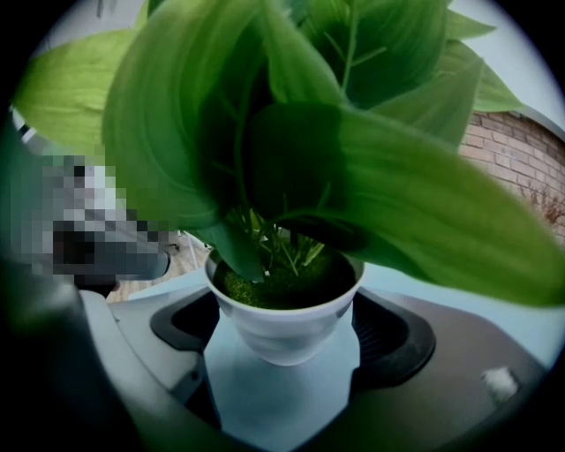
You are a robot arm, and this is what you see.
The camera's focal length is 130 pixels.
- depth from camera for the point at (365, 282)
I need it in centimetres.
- 19.4 centimetres.
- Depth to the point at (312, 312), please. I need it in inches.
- 2.4 inches.
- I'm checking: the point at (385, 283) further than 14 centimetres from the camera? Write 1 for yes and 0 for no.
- 1
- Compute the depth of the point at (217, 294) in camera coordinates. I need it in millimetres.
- 71 millimetres.
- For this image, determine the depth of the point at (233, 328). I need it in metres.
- 0.120 metres.
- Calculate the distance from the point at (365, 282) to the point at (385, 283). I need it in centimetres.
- 3.5 centimetres.
